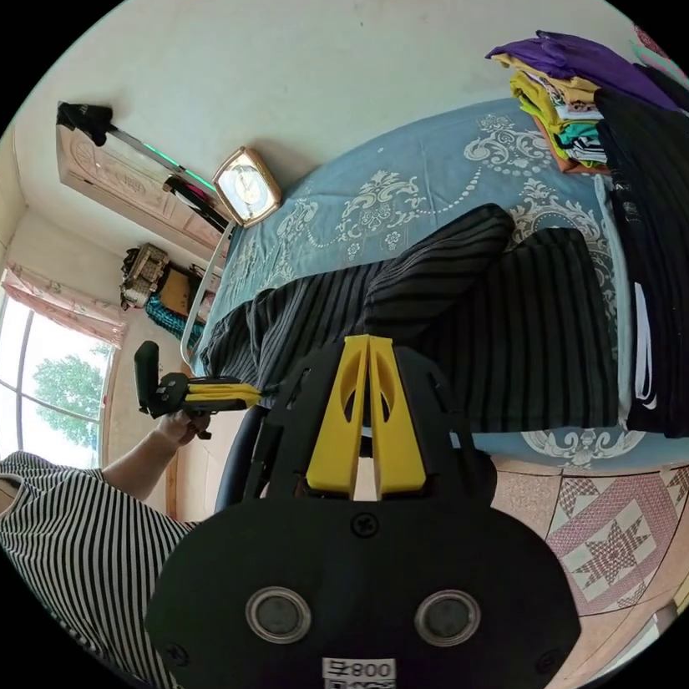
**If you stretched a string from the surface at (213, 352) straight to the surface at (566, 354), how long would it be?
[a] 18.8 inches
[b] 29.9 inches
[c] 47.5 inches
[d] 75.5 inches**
[b] 29.9 inches

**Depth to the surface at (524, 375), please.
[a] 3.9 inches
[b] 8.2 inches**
[b] 8.2 inches

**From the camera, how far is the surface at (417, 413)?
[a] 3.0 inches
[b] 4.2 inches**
[a] 3.0 inches

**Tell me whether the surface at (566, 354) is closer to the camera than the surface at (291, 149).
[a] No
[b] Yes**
[b] Yes

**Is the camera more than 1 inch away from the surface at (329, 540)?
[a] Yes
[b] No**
[a] Yes

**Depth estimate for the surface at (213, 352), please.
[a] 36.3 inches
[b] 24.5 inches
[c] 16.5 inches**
[b] 24.5 inches

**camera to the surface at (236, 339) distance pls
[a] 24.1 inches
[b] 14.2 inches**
[a] 24.1 inches

